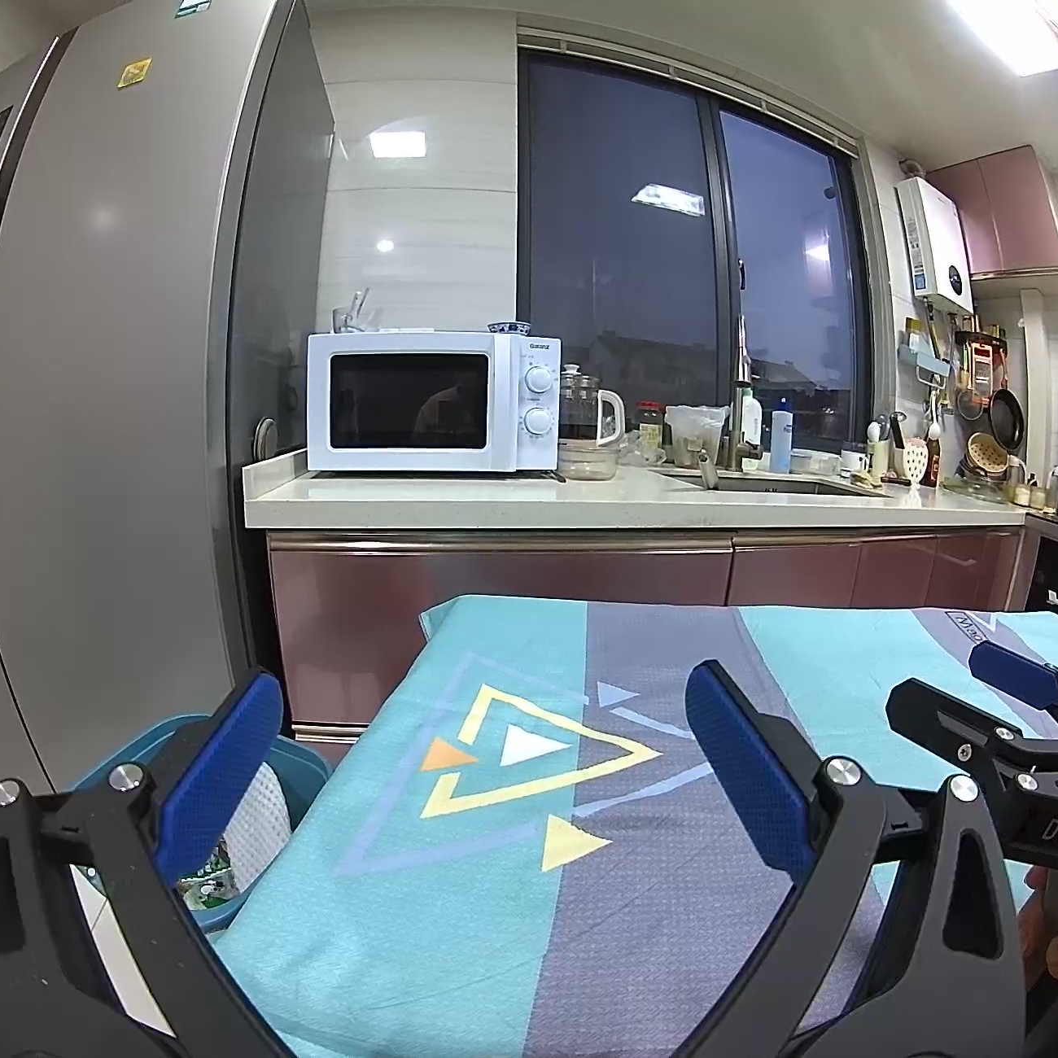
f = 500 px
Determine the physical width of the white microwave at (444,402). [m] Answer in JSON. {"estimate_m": 0.241}
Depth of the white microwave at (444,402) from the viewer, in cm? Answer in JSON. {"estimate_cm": 84.7}
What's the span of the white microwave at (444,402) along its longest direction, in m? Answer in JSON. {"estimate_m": 0.446}
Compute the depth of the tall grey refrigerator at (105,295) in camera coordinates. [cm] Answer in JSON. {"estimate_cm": 47.1}
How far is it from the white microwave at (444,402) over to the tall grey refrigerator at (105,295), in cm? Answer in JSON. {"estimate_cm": 58.2}
